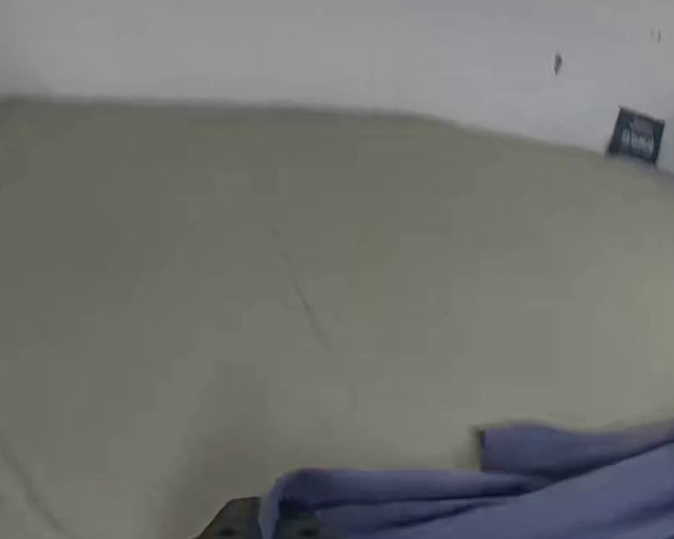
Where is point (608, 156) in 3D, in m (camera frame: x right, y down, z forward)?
(0.710, -0.299, 1.090)

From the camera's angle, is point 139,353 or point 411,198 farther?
point 411,198

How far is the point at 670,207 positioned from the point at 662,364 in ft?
1.964

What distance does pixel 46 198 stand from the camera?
558 mm

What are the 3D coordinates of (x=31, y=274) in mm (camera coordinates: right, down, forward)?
(-327, 0, 435)

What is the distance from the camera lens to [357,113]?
0.996 meters

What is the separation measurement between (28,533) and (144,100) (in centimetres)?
93.5

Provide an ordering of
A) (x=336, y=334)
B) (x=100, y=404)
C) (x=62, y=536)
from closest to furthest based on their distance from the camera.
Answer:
(x=62, y=536) < (x=100, y=404) < (x=336, y=334)

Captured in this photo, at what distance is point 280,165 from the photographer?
717mm

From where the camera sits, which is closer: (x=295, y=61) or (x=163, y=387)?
(x=163, y=387)

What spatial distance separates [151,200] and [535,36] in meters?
0.924

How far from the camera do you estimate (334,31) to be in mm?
942

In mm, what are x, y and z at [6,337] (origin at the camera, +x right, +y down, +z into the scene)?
(-306, 60, 361)

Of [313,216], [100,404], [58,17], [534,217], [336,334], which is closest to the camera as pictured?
[100,404]

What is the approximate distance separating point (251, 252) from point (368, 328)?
16.1cm

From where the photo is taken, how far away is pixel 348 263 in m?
0.526

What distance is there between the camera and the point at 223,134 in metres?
0.803

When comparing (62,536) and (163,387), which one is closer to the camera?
(62,536)

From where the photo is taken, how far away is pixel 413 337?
0.446m

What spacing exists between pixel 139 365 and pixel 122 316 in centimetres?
6.6

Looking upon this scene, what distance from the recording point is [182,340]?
39.8 centimetres

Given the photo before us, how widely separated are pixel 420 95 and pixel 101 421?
96.1cm

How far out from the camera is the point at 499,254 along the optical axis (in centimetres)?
59.2
